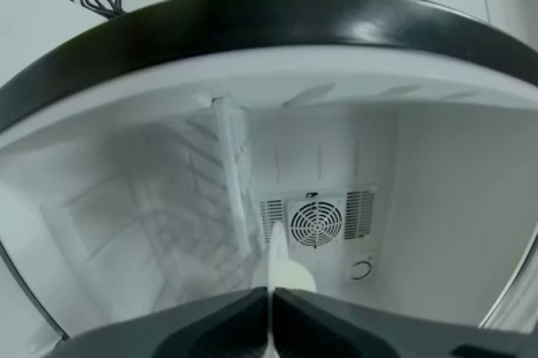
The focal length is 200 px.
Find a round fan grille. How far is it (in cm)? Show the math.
Position in the image: (316, 223)
Edges: (298, 241), (335, 205)
Span in the image = sqrt((335 - 298)^2 + (241 - 205)^2) = 52 px
True span: about 8.1 cm
Distance from the camera = focal length * true span / span in the image = 200 * 8.1 / 52 = 31.2 cm
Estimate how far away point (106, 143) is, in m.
0.192
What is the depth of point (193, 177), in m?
0.276
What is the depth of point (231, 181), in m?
0.103
